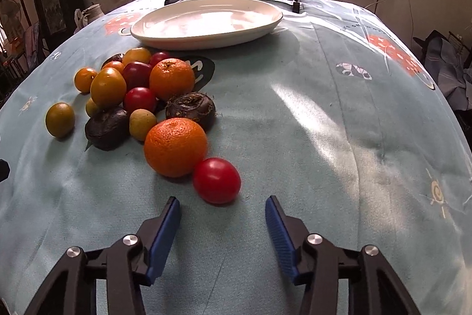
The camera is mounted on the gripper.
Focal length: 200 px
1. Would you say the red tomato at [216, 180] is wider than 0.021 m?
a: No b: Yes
b
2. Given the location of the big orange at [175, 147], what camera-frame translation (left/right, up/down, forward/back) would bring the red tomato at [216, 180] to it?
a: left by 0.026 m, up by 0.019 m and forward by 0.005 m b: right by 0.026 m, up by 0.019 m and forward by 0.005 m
a
